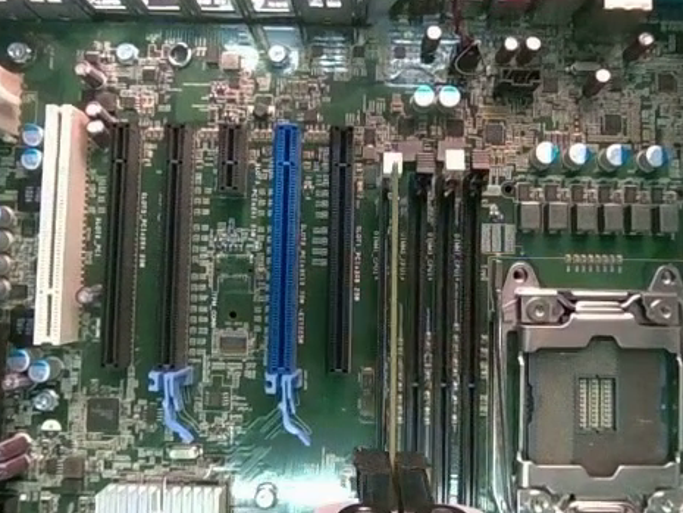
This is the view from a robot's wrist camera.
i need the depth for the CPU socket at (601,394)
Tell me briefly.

Its depth is about 21.0 cm.

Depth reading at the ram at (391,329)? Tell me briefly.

Roughly 20.7 cm from the viewpoint.

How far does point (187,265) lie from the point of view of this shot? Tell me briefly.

It's 21.8 cm away.

